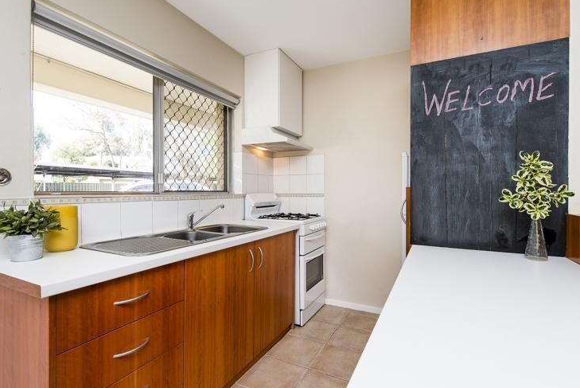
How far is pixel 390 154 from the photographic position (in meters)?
2.72

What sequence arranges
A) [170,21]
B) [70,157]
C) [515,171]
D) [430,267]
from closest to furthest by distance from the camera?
[430,267] < [515,171] < [70,157] < [170,21]

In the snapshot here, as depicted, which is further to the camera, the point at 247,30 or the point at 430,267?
the point at 247,30

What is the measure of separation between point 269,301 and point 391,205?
1419mm

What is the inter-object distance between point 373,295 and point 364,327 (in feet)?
1.21

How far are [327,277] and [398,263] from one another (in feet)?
2.41

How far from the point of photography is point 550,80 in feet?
4.00

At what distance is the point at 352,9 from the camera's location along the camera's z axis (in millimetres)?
2088

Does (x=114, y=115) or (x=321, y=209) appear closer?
(x=114, y=115)

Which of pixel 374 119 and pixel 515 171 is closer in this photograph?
pixel 515 171

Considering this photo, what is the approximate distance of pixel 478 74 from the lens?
1.32 metres

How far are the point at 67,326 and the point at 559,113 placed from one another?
2023mm

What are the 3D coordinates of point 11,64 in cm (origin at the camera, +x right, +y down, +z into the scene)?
(-121, -56, 129)

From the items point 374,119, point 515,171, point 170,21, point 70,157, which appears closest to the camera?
point 515,171

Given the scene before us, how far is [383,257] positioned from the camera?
9.01 ft

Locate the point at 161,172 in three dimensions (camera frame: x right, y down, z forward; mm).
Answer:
(-902, -149, 2075)

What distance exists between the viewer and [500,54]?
129 cm

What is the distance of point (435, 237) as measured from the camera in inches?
55.5

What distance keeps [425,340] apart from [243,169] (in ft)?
7.75

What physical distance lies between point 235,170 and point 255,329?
1411mm

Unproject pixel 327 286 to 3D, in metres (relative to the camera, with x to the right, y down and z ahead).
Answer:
(0.39, 0.96, 3.01)

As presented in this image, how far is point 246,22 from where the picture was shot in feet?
7.35

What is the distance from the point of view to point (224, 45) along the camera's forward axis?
99.9 inches
